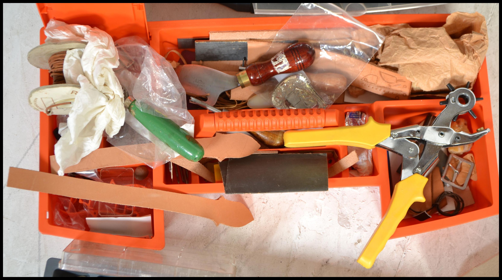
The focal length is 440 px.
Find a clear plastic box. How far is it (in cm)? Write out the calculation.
Position in the image: (145, 261)
Opposite edges: (62, 258), (234, 265)
Apparent span = √((234 - 62)² + (265 - 258)²) = 172 px
Actual span ≈ 20.3 cm
Distance = focal length · actual span / apparent span = 440 · 20.3 / 172 = 51.9 cm
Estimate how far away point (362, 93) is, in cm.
56.6
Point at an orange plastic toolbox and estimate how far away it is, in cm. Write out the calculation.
Position in the image: (382, 112)
Opposite edges: (41, 80), (494, 154)
Apparent span = √((494 - 41)² + (154 - 80)²) = 459 px
Actual span ≈ 54.0 cm
Distance = focal length · actual span / apparent span = 440 · 54.0 / 459 = 51.8 cm
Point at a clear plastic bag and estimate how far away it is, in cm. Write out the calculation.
Position in the image: (149, 99)
Opposite edges: (139, 37), (157, 166)
Apparent span = √((157 - 139)² + (166 - 37)²) = 130 px
Actual span ≈ 14.8 cm
Distance = focal length · actual span / apparent span = 440 · 14.8 / 130 = 50.1 cm
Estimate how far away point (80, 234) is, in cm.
50.7
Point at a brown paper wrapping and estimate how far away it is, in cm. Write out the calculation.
Position in the image: (436, 52)
Opposite edges: (378, 59), (487, 44)
Apparent span = √((487 - 378)² + (59 - 44)²) = 110 px
Actual span ≈ 13.1 cm
Distance = focal length · actual span / apparent span = 440 · 13.1 / 110 = 52.4 cm
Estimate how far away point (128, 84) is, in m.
0.512
